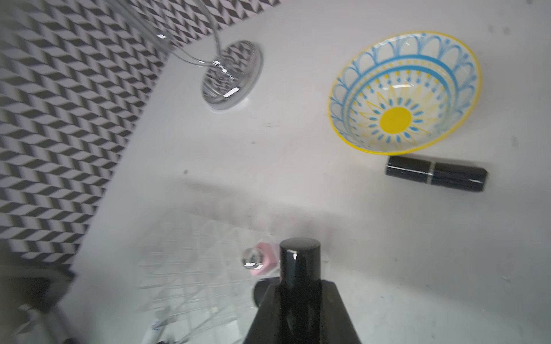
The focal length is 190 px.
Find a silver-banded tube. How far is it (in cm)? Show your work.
Location: (435, 174)
Endpoints: (434, 185), (438, 162)
Span in pixels = sqrt((438 - 434)^2 + (185 - 162)^2) = 23 px
Real span: about 1.9 cm
Distance = focal length * real span / span in pixels = 190 * 1.9 / 23 = 15.7 cm
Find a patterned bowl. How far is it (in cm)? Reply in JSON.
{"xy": [447, 74], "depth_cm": 17.0}
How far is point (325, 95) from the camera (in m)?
0.266
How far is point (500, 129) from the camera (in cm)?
16.9
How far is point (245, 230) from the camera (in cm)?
25.6
